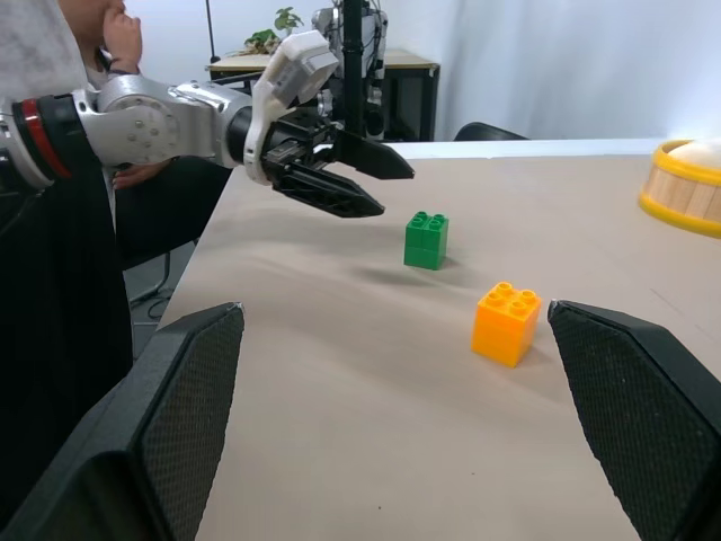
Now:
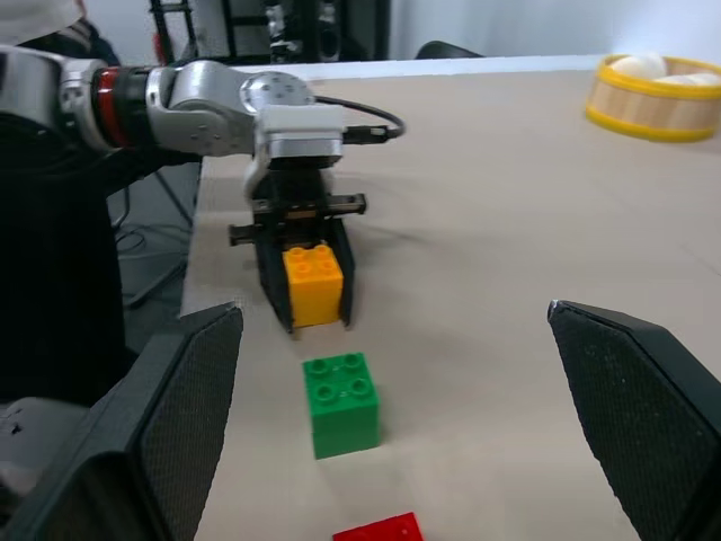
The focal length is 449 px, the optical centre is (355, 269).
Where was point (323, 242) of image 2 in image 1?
moved
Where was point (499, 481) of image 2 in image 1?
out of view
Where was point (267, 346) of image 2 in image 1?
hidden
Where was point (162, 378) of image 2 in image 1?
on the gripper
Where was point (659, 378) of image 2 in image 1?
on the gripper
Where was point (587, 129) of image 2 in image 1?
[644, 222]
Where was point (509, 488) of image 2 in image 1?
out of view
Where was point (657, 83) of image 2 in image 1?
out of view
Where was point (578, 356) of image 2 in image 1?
on the gripper
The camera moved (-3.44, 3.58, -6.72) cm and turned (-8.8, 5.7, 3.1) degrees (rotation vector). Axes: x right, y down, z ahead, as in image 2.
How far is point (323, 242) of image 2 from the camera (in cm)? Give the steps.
Match in image 1: it moved, so can't triangulate
Depth by eye ~ 29.7 cm
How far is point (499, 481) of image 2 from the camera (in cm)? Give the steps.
Match in image 1: out of view, so can't triangulate
Depth by eye ~ 20.3 cm
